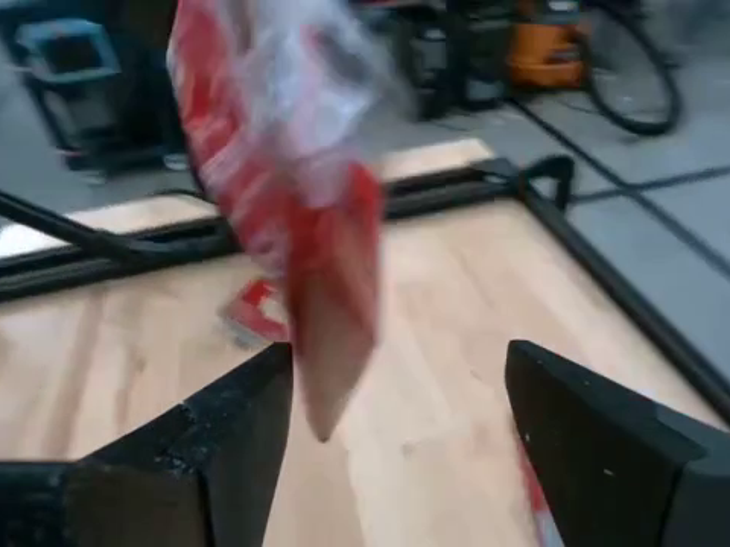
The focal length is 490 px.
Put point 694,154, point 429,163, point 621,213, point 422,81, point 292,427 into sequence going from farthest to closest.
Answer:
point 422,81
point 694,154
point 621,213
point 429,163
point 292,427

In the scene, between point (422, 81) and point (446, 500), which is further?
point (422, 81)

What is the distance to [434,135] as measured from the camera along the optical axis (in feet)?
8.882

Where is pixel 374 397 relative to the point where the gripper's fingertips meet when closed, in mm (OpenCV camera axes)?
(1, 91, 329)

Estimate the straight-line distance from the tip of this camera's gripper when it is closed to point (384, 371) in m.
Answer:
0.358

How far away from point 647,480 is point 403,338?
42.8cm

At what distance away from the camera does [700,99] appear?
278.5cm

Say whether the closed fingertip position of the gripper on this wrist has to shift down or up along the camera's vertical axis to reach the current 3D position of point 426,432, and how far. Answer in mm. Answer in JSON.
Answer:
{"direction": "down", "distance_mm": 113}

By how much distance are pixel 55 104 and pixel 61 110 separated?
0.119ft

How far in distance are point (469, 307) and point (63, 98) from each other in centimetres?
257.6

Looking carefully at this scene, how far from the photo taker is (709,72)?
3.058m

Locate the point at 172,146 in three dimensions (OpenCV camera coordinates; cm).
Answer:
(-103.3, -67.9, 259.5)

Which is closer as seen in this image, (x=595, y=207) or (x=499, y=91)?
(x=595, y=207)

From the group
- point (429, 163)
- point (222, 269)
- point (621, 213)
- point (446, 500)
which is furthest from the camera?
point (621, 213)

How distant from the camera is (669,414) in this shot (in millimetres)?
72

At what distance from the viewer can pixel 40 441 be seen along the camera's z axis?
426 millimetres

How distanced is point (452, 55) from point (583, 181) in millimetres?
1031

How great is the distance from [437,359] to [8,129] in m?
3.777

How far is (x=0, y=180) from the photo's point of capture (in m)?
2.609

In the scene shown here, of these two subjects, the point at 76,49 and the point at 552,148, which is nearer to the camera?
the point at 76,49

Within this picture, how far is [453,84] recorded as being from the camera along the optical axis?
9.197ft

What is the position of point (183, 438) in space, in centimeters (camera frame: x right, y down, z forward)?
(-2.3, 2.1, 6.2)

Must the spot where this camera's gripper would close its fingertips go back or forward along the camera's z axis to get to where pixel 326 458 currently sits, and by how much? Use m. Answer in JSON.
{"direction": "forward", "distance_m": 0.287}

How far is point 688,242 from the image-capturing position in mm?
1853

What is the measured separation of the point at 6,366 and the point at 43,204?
2.278 metres

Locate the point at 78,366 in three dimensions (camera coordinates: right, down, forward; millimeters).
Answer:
(-294, 96, 490)

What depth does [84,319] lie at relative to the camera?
1.780 ft
